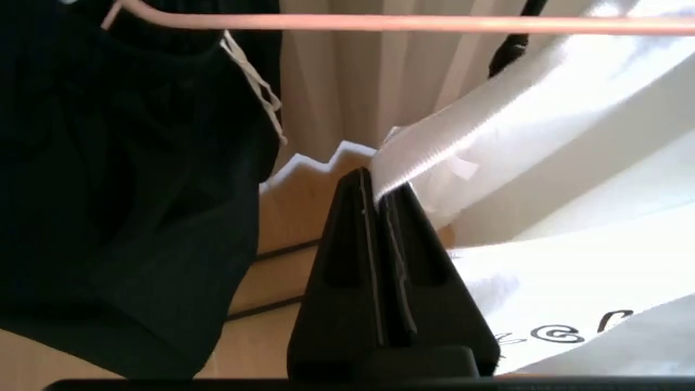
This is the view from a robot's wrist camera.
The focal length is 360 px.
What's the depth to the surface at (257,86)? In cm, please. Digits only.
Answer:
38.9
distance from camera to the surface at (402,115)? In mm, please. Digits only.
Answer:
1140
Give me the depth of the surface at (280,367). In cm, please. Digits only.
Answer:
102.6
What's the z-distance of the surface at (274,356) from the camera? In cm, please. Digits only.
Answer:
103.5
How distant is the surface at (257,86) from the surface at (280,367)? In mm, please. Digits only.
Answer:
896
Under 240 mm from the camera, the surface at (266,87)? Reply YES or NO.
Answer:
NO
